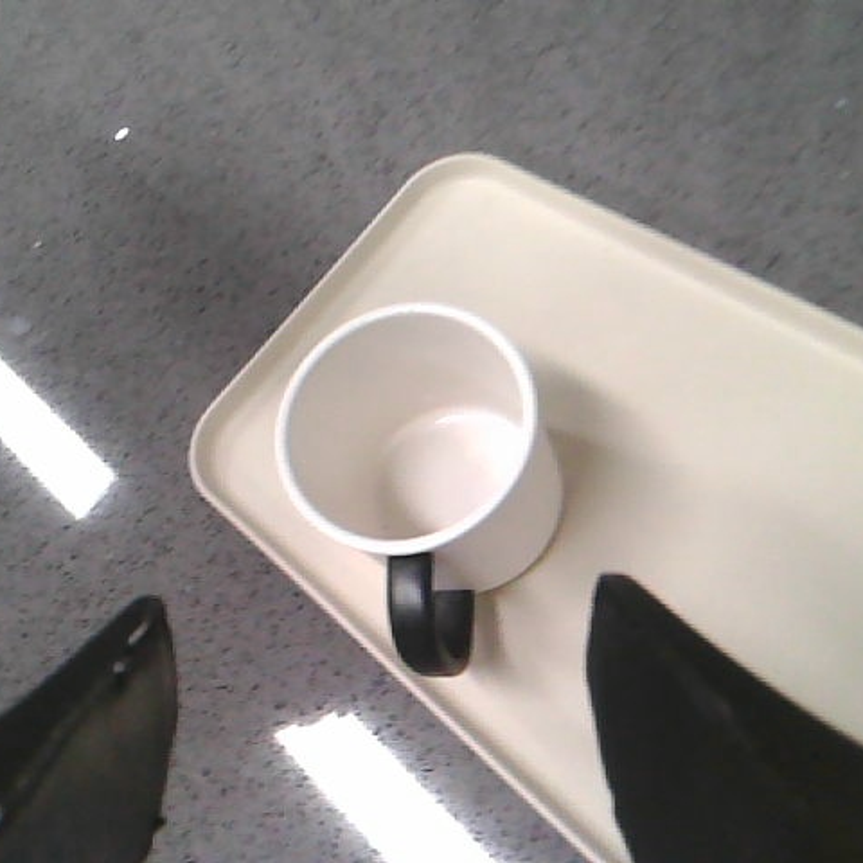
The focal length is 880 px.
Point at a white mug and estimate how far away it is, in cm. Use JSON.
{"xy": [416, 453], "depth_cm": 39.4}
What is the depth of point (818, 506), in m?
0.328
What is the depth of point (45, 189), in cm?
55.9
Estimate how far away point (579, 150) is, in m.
0.437
